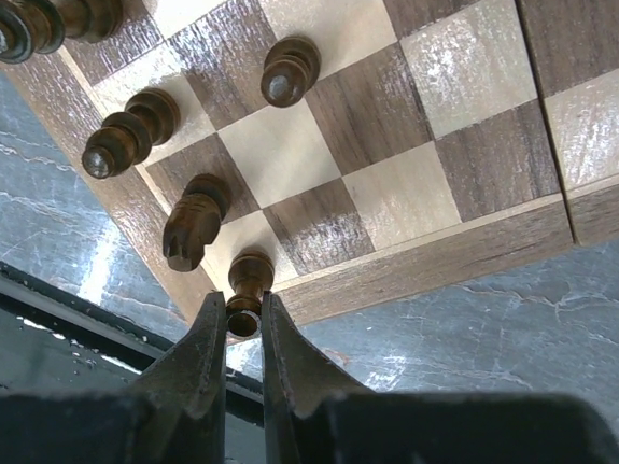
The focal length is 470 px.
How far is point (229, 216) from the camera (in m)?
0.165
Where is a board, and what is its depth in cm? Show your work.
Location: (392, 178)
Endpoints: (92, 188), (534, 77)
Size in pixels = √((534 − 92)² + (188 − 77)²) = 456 px
Physical size ≈ 14.3 cm
Distance = focal length × physical size / size in pixels = 470 × 14.3 / 456 = 14.7 cm
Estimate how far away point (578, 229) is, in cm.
14.5
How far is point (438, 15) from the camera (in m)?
0.120
